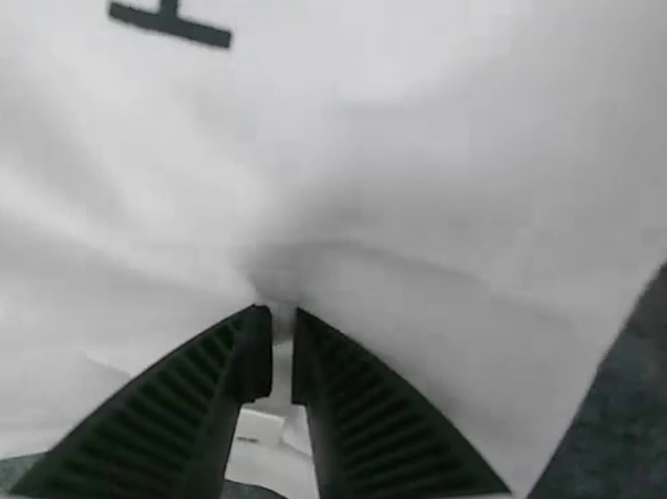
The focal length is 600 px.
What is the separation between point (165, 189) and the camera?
0.410 ft

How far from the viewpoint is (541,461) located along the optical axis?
0.484 ft

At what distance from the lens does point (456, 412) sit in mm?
136

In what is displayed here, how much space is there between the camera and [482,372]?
13.4cm

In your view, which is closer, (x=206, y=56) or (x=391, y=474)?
(x=391, y=474)

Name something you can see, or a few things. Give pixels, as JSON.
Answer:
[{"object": "white shirt", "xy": [407, 106]}]

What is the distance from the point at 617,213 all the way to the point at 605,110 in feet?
0.07

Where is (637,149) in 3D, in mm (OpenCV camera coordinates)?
(54, -18, 109)

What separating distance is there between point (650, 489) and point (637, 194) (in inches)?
3.18

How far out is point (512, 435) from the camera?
14.1cm

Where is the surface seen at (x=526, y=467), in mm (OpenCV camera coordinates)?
(46, 52, 148)

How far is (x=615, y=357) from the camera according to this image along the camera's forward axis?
0.13 m

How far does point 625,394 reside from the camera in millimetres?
137

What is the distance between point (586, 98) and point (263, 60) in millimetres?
58

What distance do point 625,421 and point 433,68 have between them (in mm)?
92

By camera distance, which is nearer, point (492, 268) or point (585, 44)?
point (585, 44)

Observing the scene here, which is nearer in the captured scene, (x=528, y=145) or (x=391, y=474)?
(x=391, y=474)

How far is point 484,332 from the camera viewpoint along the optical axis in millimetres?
131
